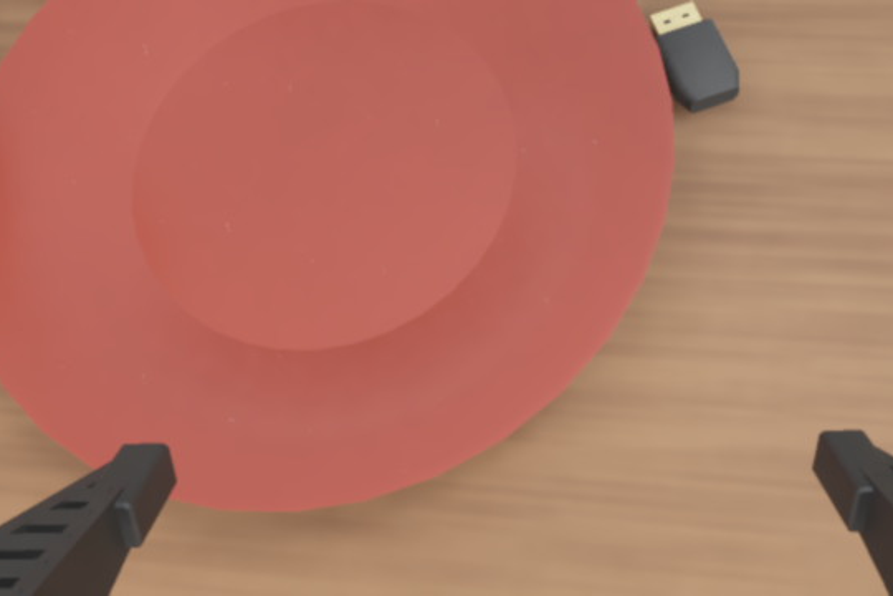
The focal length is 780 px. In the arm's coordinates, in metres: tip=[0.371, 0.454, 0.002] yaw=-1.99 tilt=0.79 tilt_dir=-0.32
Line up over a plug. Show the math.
Plug: at (695, 58)
Going straight down, the gripper lands at: (526, 496)
Offset right in the image ≈ 0.054 m
Offset up in the image ≈ 0.126 m
Image right, in the arm's axes = (cos(yaw), sin(yaw)) = (cos(-1.99), sin(-1.99)) = (-0.407, -0.913)
Image up, in the arm's axes = (-sin(yaw), cos(yaw)) = (0.913, -0.407)
Move = offset right · image right + offset up · image up = 0.054 · (-0.407, -0.913) + 0.126 · (0.913, -0.407) = (0.093, -0.101) m
New position = tip + move = (0.371, 0.454) + (0.093, -0.101) = (0.464, 0.353) m
Distance to move = √(0.093² + (-0.101)²) = 0.137 m
Lined up before moving (within 0.02 m)? 0.137 ≥ 0.02, so no
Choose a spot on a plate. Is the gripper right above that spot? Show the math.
Plate: at (315, 229)
Going straight down, the gripper lands at: (526, 496)
Offset right in the image ≈ -0.060 m
Offset up in the image ≈ 0.078 m
Image right, in the arm's axes = (cos(yaw), sin(yaw)) = (cos(-1.99), sin(-1.99)) = (-0.407, -0.913)
Image up, in the arm's axes = (-sin(yaw), cos(yaw)) = (0.913, -0.407)
Move = offset right · image right + offset up · image up = -0.060 · (-0.407, -0.913) + 0.078 · (0.913, -0.407) = (0.096, 0.023) m
New position = tip + move = (0.371, 0.454) + (0.096, 0.023) = (0.467, 0.477) m
Distance to move = √(0.096² + 0.023²) = 0.099 m
Lined up (within 0.02 m)? 0.099 ≥ 0.02, so no
